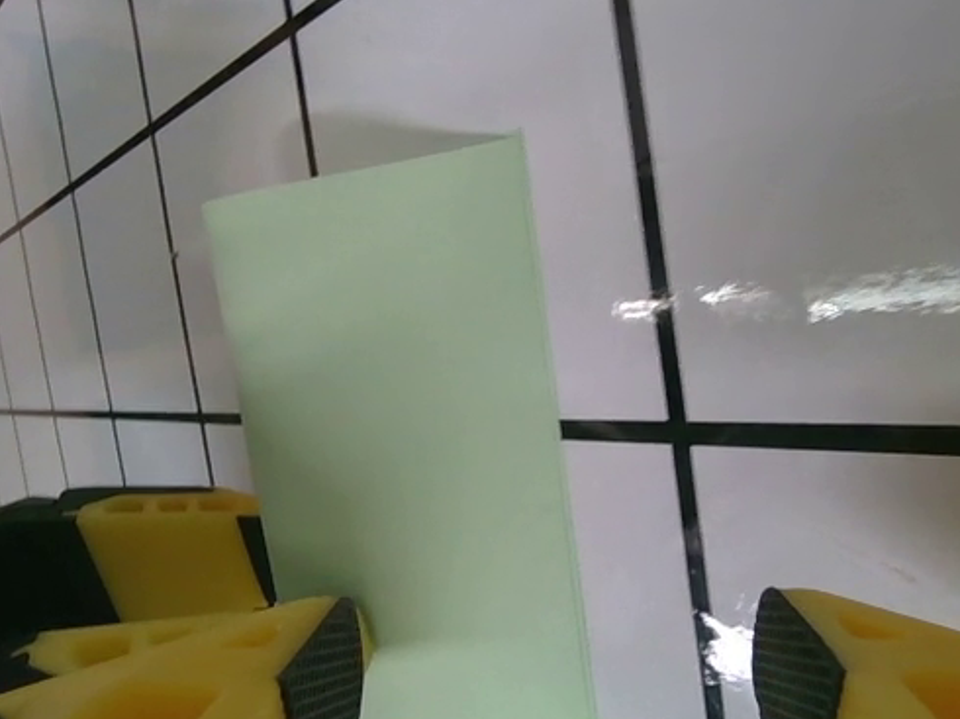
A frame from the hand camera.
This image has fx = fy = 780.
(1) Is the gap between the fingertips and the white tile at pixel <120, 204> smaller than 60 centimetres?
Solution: yes
